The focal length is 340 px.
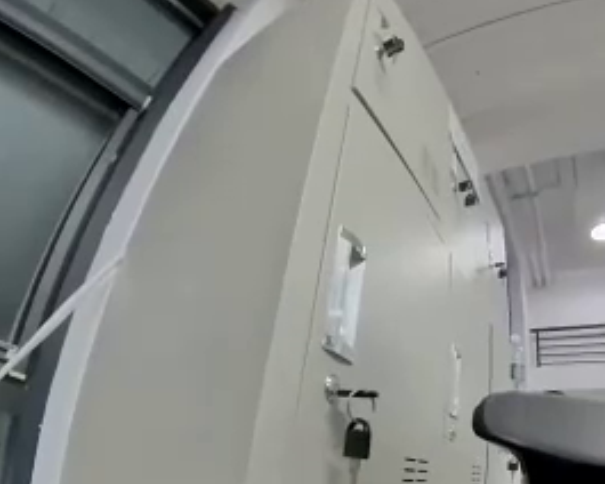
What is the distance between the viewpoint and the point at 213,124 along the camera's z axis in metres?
0.565

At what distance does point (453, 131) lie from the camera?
29.89 inches

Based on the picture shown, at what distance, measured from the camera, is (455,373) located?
1.458ft

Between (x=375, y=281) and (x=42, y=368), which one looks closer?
(x=375, y=281)

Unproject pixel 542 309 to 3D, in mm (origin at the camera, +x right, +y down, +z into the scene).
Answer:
(4735, 1079, 5884)

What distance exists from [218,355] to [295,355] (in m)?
0.060

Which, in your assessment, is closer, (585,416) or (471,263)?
(585,416)

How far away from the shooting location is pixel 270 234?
26.6cm

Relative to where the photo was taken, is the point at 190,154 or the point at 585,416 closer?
the point at 585,416

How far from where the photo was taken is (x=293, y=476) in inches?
7.05

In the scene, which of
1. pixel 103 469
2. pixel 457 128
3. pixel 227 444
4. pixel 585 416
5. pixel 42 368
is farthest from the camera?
pixel 457 128

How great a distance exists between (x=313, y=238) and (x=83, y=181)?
3.044 feet

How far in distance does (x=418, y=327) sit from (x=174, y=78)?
1172 mm

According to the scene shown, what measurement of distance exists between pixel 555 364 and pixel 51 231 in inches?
287.26

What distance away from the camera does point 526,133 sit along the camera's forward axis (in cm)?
172.0

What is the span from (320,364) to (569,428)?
0.159 metres

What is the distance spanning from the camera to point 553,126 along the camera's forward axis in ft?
5.443

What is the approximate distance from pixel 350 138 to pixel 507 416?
28.5cm

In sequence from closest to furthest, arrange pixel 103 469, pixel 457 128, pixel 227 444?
pixel 227 444 → pixel 103 469 → pixel 457 128

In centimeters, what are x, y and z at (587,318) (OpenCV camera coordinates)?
(540.2, 110.6, 526.9)

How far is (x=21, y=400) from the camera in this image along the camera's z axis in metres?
0.559

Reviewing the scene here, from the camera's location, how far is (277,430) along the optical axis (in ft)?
0.597

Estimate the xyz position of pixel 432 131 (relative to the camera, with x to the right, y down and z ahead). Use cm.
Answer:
(22.6, -20.6, 61.2)
